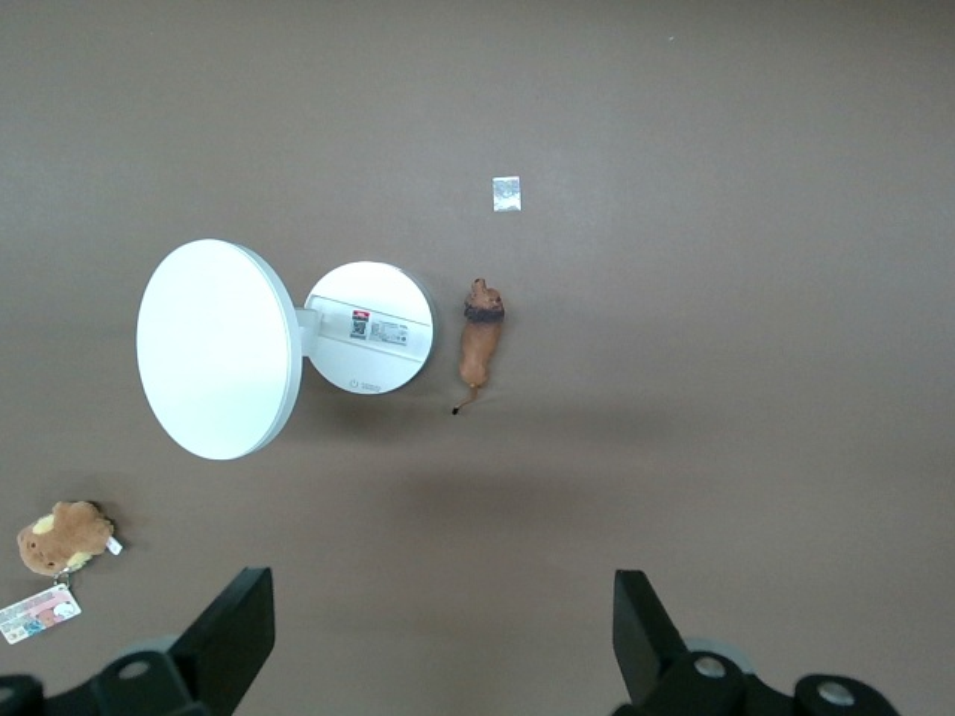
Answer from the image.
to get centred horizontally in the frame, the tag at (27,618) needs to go right.
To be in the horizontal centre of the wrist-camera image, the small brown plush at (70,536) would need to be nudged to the right.
